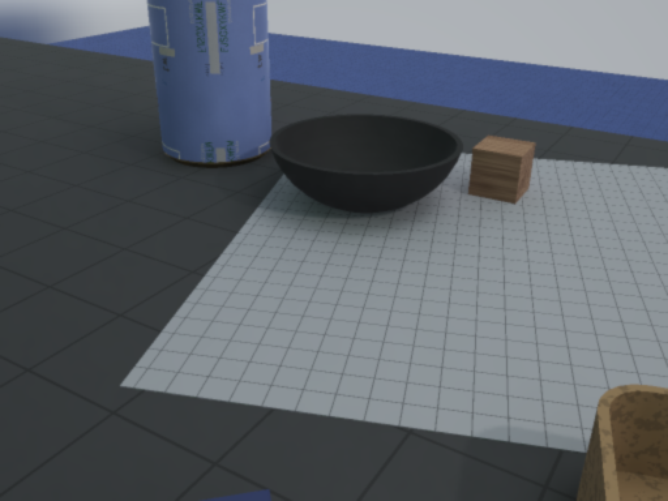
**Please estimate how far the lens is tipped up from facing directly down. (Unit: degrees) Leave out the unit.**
63

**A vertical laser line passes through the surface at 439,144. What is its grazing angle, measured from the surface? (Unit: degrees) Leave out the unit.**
23

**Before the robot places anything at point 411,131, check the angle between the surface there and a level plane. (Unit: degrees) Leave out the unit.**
69

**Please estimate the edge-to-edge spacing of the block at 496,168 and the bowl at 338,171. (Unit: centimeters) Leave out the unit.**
0.8

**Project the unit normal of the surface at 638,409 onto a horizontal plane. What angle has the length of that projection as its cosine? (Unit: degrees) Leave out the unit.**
0

